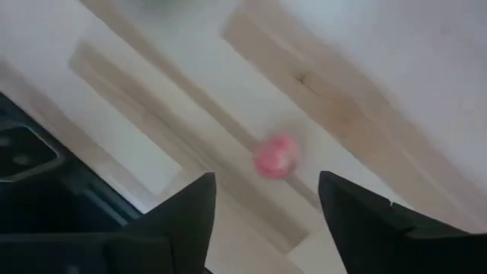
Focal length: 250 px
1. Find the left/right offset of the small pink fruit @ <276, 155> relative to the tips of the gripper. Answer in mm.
right by 11 millimetres
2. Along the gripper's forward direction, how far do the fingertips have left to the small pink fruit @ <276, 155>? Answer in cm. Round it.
5 centimetres
